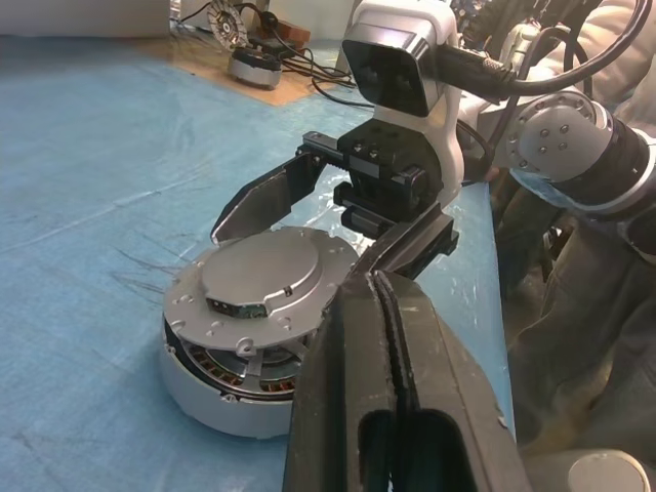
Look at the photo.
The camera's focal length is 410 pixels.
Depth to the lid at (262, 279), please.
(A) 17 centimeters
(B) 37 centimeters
A
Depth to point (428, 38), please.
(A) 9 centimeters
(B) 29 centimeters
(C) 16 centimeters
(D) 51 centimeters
C
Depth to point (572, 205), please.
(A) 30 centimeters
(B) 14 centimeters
A
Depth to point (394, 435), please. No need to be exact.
6 centimeters.
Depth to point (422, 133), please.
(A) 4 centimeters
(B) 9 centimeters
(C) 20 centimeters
C
